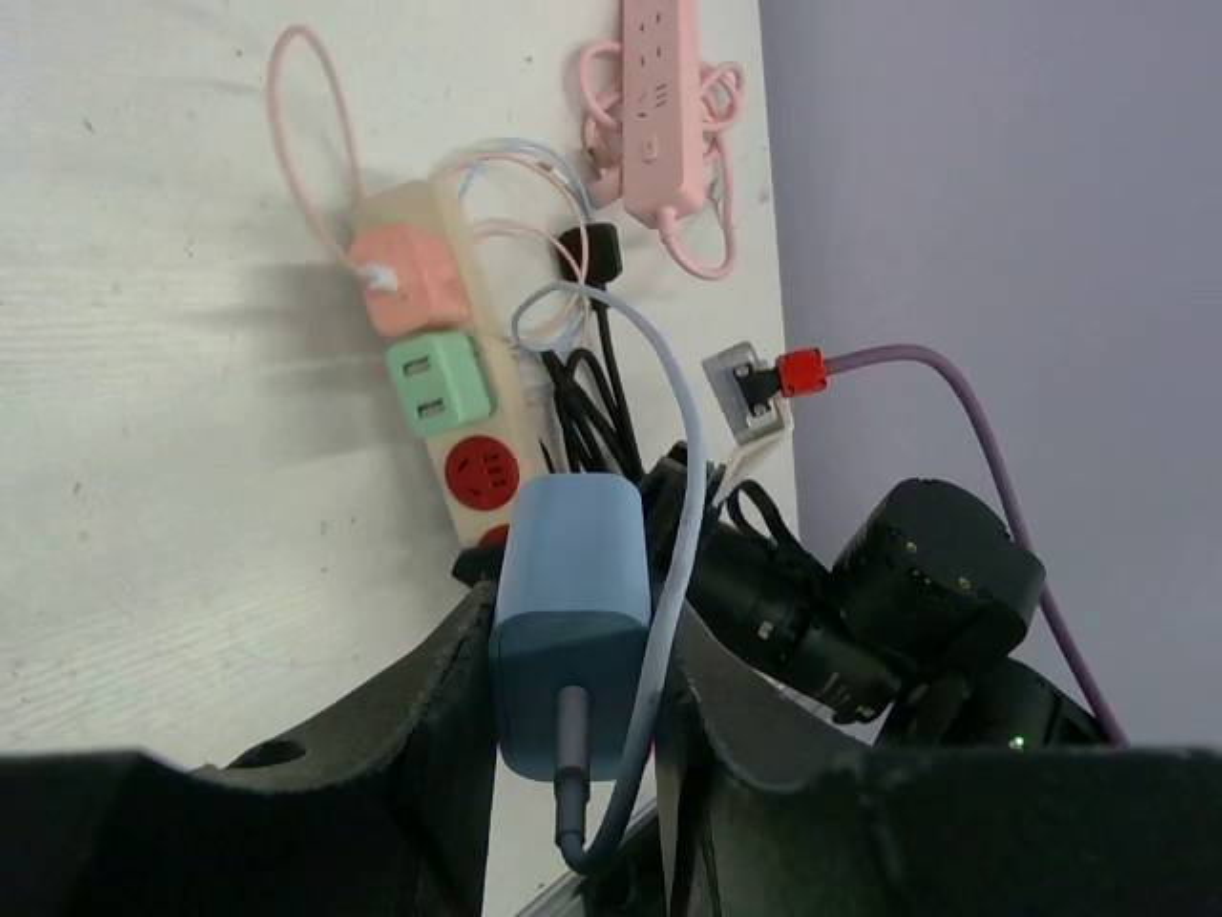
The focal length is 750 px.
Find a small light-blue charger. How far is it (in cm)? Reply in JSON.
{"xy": [575, 606], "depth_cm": 11.4}
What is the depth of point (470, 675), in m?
0.09
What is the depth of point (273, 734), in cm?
34.0
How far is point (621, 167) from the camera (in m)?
0.46
